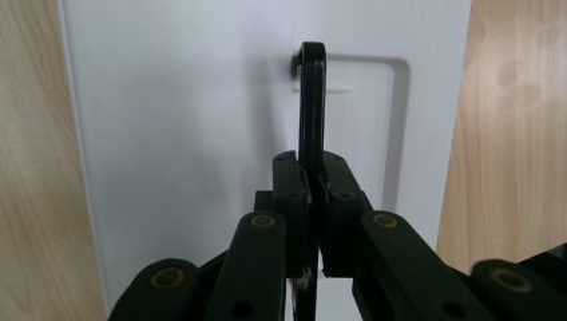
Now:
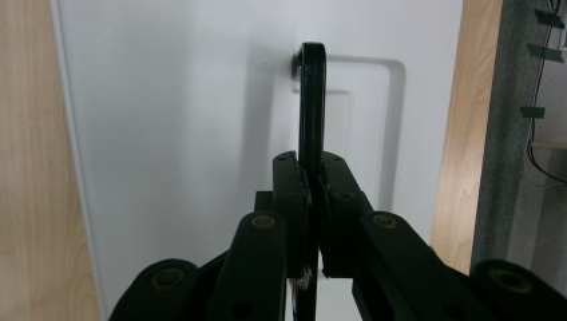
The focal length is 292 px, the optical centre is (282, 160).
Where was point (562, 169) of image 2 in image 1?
out of view
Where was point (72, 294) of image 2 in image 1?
out of view
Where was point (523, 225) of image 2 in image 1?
out of view
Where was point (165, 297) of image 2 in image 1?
on the gripper
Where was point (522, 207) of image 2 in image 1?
out of view
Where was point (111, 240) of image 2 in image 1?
out of view
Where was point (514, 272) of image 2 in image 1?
on the gripper
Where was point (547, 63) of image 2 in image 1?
out of view
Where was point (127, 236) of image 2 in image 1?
out of view
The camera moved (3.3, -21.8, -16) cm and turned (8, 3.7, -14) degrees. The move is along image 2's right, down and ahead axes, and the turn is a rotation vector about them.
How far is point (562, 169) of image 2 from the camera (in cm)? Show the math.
Same point in image 1: out of view, so can't triangulate
Depth by eye ≈ 129.6 cm
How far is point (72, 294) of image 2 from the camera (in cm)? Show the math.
Same point in image 1: out of view, so can't triangulate
Depth by eye ≈ 27.4 cm
